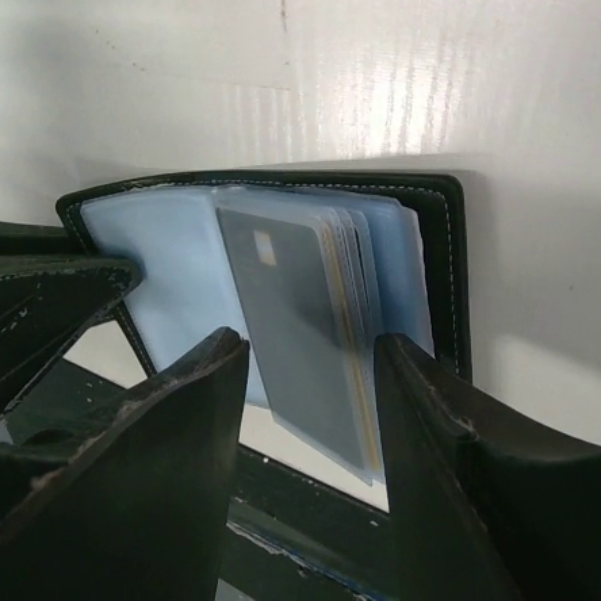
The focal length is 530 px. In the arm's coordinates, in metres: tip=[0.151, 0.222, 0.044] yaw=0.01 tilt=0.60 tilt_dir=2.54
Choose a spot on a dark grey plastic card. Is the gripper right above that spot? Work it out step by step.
Dark grey plastic card: pixel (288, 314)
Going straight down, the gripper lands at: (323, 323)
Error right in the image ≈ -0.015 m
Error up in the image ≈ -0.005 m
Image right, in the arm's axes = (cos(yaw), sin(yaw)) = (cos(0.01), sin(0.01)) = (1.000, 0.010)
Image up, in the arm's axes = (-sin(yaw), cos(yaw)) = (-0.010, 1.000)
Move = error right · image right + error up · image up = -0.015 · (1.000, 0.010) + (-0.005) · (-0.010, 1.000) = (-0.015, -0.005) m
Target = tip + move = (0.151, 0.222) + (-0.015, -0.005) = (0.136, 0.217) m
Distance to move = √((-0.015)² + (-0.005)²) = 0.016 m
Lined up (within 0.02 m)? 0.016 < 0.02, so yes
